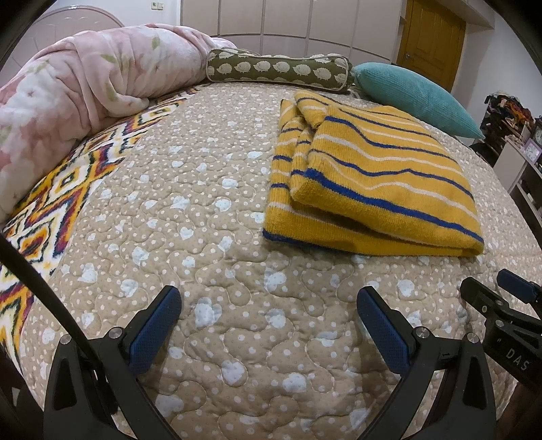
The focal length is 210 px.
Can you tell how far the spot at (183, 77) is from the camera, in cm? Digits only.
42.7
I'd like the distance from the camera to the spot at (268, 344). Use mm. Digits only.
97
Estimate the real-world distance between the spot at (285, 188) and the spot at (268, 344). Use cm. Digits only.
10.3
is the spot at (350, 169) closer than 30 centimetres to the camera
yes
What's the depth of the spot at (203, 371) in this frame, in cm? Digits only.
8.3
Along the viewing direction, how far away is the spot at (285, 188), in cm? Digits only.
14.7
